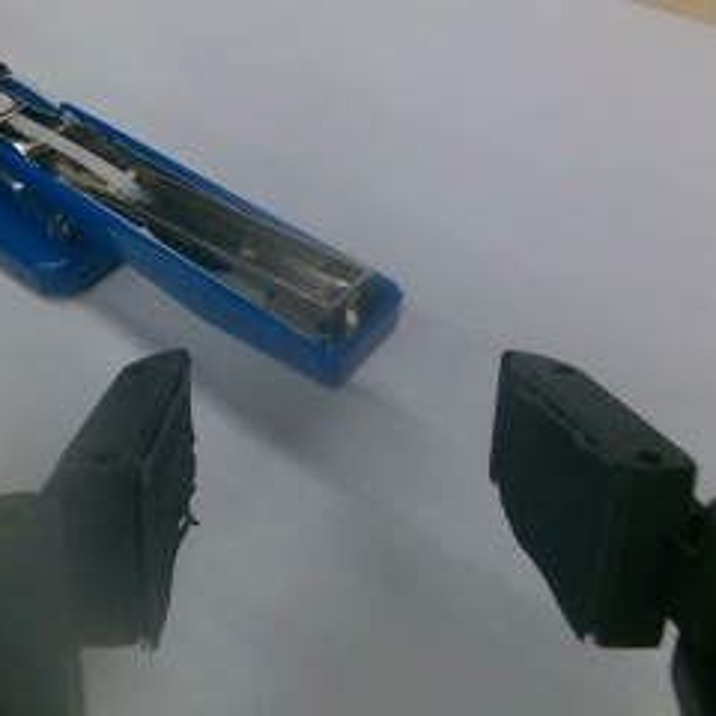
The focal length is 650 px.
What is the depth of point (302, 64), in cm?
24.6
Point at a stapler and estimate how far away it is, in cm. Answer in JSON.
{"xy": [70, 201], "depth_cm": 16.0}
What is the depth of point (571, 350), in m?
0.17
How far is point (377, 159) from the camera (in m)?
0.21
